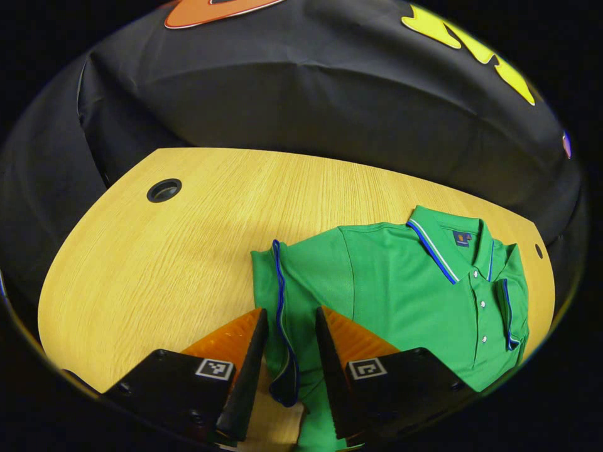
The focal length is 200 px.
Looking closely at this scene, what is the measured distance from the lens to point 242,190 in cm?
24.0

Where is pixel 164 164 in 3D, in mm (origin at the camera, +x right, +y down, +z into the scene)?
(-234, -123, 272)

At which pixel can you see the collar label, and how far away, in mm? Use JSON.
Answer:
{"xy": [461, 238], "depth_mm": 219}

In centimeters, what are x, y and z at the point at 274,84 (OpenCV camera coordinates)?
(-3.8, -24.3, 22.9)

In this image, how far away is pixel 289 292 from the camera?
0.509ft

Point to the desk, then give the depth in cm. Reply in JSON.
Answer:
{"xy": [159, 263], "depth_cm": 15.2}

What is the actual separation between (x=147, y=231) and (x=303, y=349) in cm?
20.5

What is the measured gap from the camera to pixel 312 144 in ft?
1.023

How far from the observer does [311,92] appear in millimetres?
237

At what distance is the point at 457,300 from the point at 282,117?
1.209ft

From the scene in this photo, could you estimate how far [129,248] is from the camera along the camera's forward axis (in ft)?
0.507

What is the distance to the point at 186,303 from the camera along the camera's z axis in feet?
0.437

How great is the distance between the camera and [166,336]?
0.107 metres

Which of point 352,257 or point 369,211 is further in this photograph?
point 369,211

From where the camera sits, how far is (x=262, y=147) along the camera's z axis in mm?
325

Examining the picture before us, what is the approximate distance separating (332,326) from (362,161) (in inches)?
12.00

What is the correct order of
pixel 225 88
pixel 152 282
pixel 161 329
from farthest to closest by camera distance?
pixel 225 88 > pixel 152 282 > pixel 161 329

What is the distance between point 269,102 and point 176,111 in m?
0.182

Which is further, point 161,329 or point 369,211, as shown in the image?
point 369,211
